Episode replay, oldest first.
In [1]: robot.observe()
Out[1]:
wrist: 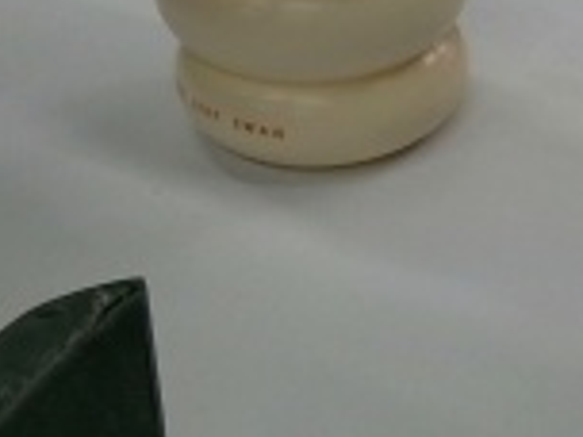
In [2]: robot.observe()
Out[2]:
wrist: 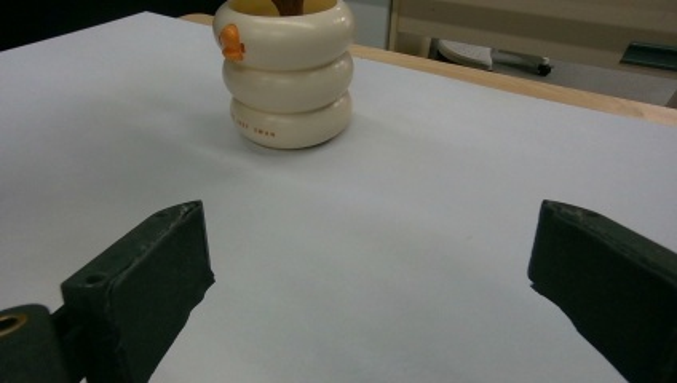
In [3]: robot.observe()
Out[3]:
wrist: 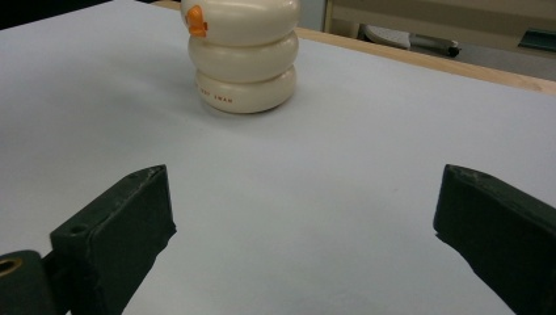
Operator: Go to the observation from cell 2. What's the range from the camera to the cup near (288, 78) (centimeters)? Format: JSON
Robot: {"value_cm": 24.0}
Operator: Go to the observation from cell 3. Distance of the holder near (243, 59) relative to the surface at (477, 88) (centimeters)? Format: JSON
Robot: {"value_cm": 26.7}
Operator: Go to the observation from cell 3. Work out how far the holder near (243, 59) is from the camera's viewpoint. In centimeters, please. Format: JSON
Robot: {"value_cm": 23.5}
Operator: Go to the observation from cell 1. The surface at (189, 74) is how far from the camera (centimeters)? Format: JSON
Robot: {"value_cm": 28.9}
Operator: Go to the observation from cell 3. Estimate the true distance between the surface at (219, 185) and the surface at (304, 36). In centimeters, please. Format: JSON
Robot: {"value_cm": 34.4}
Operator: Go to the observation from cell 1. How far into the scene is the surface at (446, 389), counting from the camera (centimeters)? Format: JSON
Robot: {"value_cm": 20.8}
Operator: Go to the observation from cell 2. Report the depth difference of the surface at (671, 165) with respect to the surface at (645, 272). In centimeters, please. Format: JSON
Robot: {"value_cm": 20.5}
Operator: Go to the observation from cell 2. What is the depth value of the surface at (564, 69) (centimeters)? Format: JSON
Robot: {"value_cm": 187.5}
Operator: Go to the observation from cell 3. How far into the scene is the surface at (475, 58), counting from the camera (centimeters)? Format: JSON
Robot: {"value_cm": 177.8}
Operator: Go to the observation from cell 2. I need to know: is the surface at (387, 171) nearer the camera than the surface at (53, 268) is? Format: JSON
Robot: {"value": false}
